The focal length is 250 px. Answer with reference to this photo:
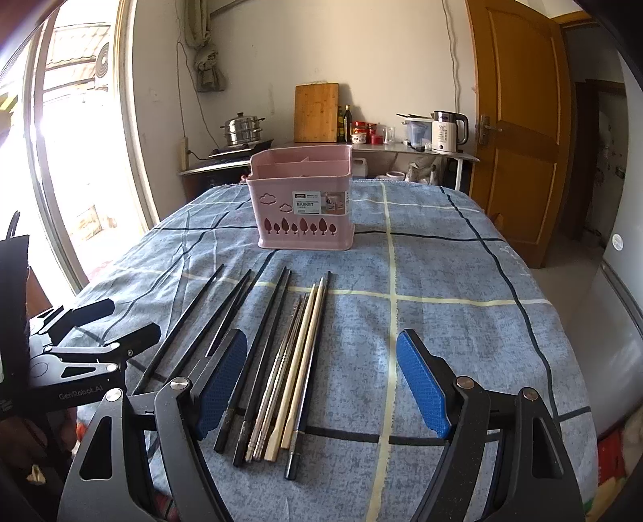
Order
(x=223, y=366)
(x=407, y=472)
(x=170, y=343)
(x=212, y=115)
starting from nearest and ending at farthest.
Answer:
(x=223, y=366) → (x=407, y=472) → (x=170, y=343) → (x=212, y=115)

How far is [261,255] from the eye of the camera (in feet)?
1.159

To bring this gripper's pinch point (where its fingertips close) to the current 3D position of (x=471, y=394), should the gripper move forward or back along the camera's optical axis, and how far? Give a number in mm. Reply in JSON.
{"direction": "back", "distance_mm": 65}

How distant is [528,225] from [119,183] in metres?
2.793

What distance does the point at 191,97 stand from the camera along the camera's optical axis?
1273mm

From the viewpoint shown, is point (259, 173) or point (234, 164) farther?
point (234, 164)

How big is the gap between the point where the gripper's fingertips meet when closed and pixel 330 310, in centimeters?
12.6

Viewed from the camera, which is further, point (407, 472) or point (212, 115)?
point (212, 115)

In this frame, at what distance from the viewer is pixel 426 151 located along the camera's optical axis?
109.7 centimetres

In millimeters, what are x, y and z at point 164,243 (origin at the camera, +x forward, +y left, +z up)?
(426, 313, 53)

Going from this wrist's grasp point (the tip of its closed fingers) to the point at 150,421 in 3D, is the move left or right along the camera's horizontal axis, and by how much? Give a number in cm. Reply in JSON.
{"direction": "left", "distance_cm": 5.7}

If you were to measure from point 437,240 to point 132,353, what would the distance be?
0.406 metres

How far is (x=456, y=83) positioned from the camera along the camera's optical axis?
1122 mm

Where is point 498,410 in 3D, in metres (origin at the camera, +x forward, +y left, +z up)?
(0.058, -0.062, -0.048)

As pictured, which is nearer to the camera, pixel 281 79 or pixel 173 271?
pixel 173 271

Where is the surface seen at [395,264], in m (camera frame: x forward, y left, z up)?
(0.311, -0.098, 0.007)

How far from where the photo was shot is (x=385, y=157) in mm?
1552

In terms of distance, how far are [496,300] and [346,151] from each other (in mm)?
304

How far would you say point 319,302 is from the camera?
0.263 metres

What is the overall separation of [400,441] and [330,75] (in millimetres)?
1864

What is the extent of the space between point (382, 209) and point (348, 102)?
1.381 metres

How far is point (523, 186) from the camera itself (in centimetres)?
109.2

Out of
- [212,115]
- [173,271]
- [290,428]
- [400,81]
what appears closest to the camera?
[290,428]

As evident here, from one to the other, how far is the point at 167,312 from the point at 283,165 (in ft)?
0.863

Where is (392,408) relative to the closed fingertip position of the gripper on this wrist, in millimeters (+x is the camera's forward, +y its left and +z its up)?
(31, -54, -68)

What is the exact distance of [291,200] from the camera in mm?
329

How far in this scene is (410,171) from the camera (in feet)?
4.633
